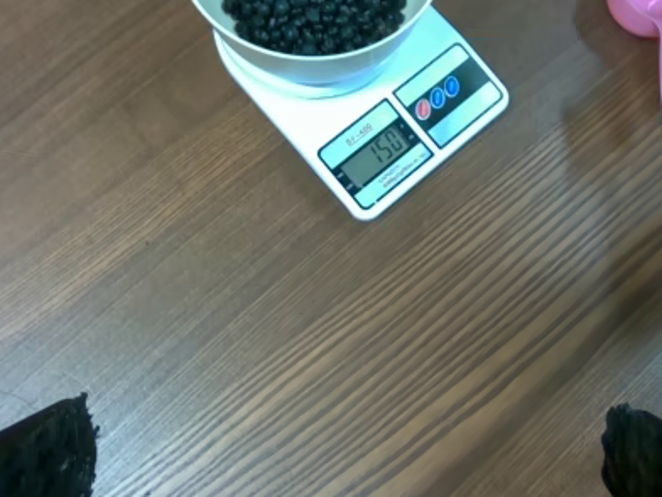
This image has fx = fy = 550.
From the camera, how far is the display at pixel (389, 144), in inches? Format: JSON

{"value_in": 15.5}

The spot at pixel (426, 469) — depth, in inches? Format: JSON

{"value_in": 14.6}

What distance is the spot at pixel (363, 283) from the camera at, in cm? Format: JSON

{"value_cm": 39.4}

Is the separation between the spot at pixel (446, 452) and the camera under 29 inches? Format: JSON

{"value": true}

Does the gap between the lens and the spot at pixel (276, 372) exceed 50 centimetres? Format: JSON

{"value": false}

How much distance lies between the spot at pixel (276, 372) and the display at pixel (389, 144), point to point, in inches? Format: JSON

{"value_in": 7.1}

